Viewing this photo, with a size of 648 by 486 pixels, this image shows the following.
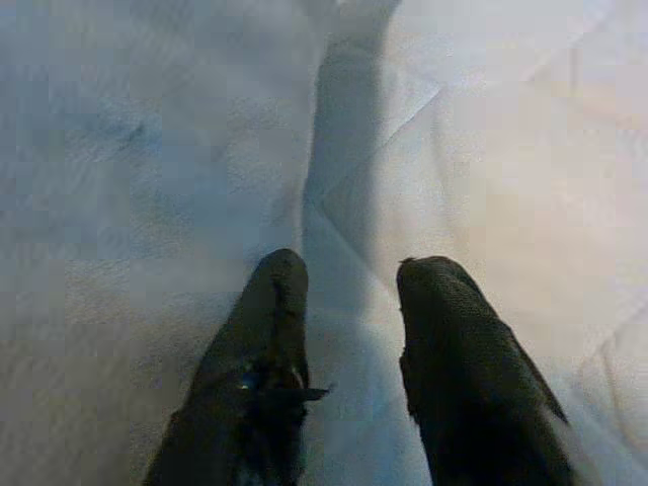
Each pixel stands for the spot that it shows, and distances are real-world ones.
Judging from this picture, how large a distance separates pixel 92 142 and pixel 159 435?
5.7 cm

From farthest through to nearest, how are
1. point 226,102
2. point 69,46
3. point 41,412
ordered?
point 226,102 → point 69,46 → point 41,412

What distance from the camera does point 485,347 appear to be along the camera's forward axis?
0.065 m

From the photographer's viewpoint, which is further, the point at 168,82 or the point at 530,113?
the point at 530,113

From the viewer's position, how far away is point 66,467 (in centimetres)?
6.3

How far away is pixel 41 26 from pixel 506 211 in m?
0.156

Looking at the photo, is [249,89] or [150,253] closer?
[150,253]

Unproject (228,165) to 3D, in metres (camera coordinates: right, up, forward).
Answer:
(-0.023, 0.019, 0.104)

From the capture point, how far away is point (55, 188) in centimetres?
7.9

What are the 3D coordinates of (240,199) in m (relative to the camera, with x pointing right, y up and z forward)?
(-0.020, 0.010, 0.103)

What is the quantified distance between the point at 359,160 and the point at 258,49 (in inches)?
3.88

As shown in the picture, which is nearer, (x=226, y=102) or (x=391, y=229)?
(x=226, y=102)

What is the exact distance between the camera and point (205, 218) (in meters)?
0.096

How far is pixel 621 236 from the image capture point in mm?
141

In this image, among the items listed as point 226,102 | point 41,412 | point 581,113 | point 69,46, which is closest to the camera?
point 41,412

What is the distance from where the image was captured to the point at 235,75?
112mm

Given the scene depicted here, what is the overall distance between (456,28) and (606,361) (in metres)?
0.189

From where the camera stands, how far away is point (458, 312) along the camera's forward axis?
0.239ft

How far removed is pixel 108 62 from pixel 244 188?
0.040m

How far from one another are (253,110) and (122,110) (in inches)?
1.44

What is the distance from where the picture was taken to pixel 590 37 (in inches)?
7.38

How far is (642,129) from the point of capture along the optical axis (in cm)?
15.6

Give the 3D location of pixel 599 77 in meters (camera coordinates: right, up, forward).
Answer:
(0.119, 0.070, 0.175)
